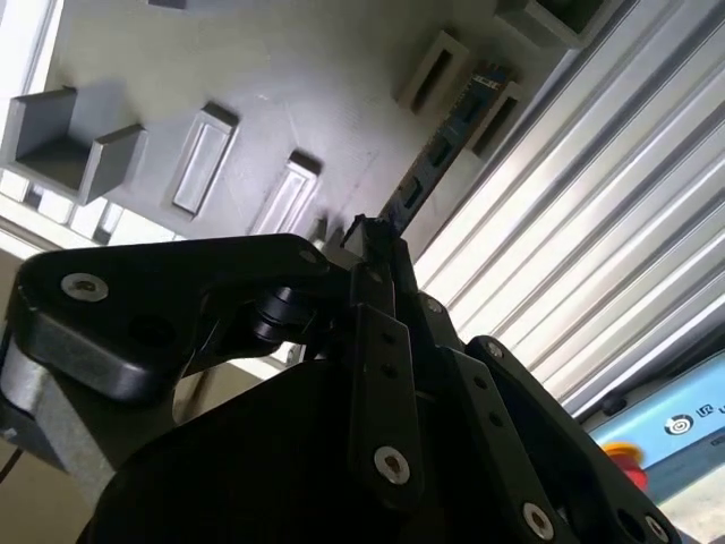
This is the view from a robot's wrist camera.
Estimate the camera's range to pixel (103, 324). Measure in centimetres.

Approximately 6.7 centimetres.

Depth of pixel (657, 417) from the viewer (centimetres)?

Approximately 28.5 centimetres.

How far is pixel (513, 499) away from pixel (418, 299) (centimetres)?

Approximately 6.8 centimetres.

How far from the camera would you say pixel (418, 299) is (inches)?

Approximately 5.0 inches.

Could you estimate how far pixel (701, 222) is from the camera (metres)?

Approximately 0.255 metres.

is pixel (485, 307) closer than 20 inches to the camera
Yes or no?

Yes.

